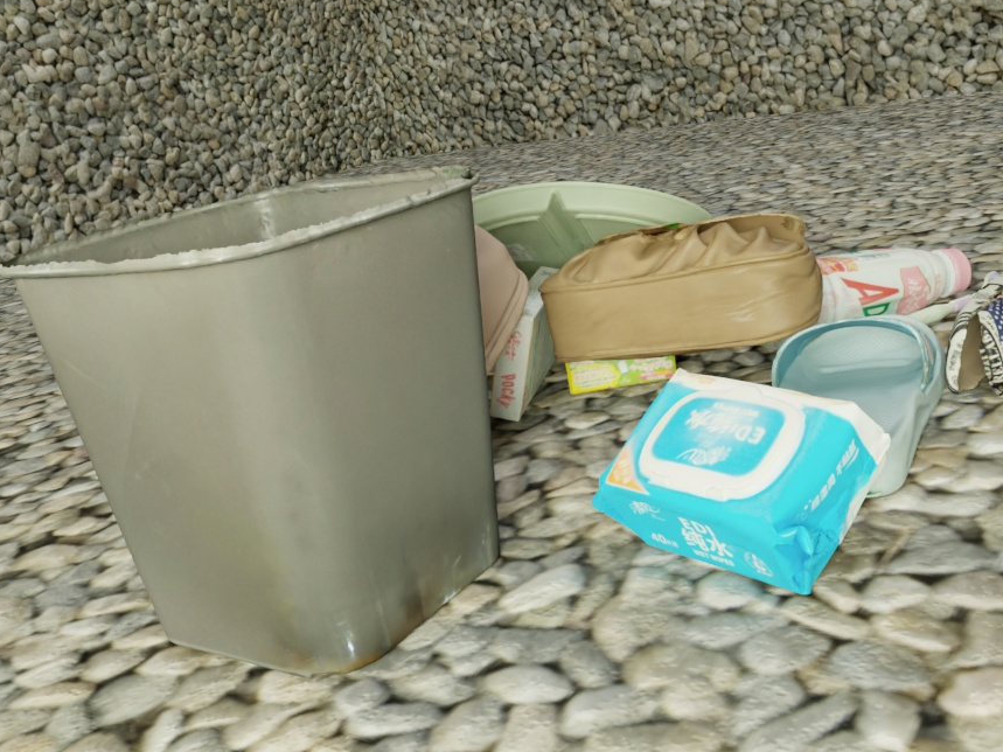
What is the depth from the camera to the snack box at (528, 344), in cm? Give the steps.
Edge pixels: (557, 269), (497, 418)
Actual size across the line of sight ≈ 13.0 cm
Size in pixels = √((557 − 497)² + (418 − 269)²) = 161 px
Focal length ≈ 1070 px
Distance from the camera = focal length × actual size ÷ size in pixels = 1070 × 13.0 ÷ 161 = 86.4 cm
